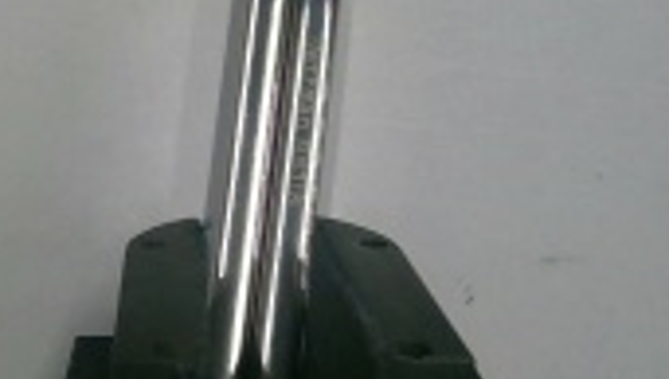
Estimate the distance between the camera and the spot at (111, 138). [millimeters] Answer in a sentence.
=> That's 120 mm.
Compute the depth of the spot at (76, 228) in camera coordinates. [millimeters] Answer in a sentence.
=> It's 113 mm away.
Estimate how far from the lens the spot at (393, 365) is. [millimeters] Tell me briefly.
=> Roughly 72 mm.
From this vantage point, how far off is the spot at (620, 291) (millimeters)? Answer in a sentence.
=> It's roughly 125 mm from the lens.
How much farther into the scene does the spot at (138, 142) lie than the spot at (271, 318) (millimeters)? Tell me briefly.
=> About 25 mm further away.
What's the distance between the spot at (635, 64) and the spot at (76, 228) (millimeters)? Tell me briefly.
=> Approximately 88 mm.
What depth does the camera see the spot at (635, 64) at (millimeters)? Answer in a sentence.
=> I'd say 141 mm.
